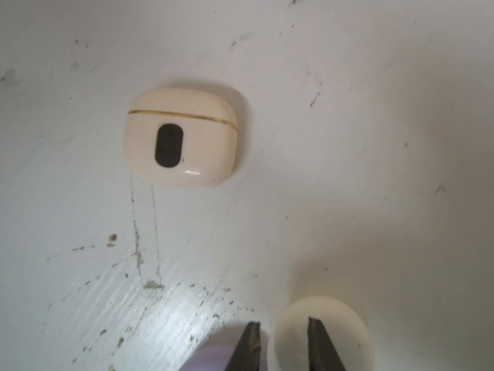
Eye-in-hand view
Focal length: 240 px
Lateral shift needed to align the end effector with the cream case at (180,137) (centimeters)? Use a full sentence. For the fingers to line up with the cream case at (180,137), the hand should shift 4.8 centimeters left.
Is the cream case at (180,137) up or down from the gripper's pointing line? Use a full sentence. For pointing at the cream case at (180,137), the required vertical shift in the gripper's frame is up.
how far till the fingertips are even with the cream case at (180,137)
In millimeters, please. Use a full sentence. Depth-wise, along the approach, the cream case at (180,137) lies in front of the fingers by 50 millimeters.
